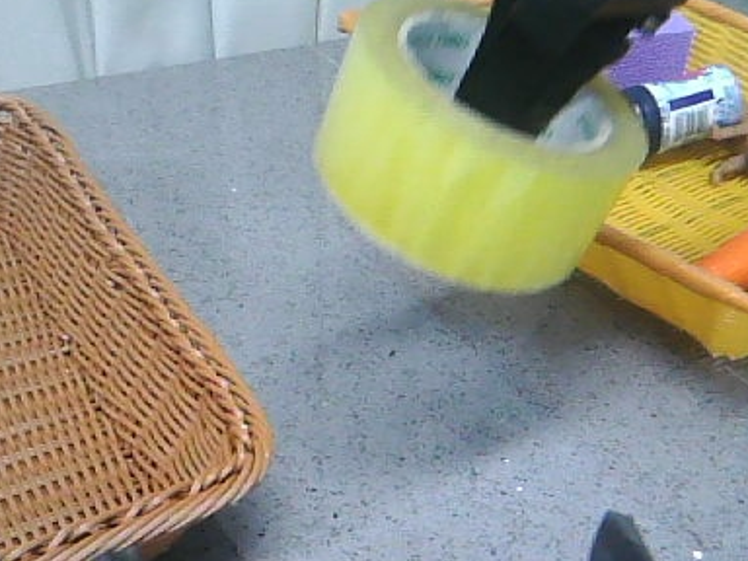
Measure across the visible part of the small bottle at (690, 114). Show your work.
Actual span ≈ 3.9 cm
Opposite edges: (679, 81), (698, 138)
Span in pixels = √((698 - 679)² + (138 - 81)²) = 60 px
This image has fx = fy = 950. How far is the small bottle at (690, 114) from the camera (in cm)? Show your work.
Distance = focal length × actual span / span in pixels = 950 × 3.9 / 60 = 61.8 cm
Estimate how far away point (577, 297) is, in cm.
54.5
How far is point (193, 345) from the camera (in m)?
0.390
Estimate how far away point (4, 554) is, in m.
0.305
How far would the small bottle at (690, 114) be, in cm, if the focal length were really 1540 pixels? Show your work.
Distance = focal length × actual span / span in pixels = 1540 × 3.9 / 60 = 100.1 cm
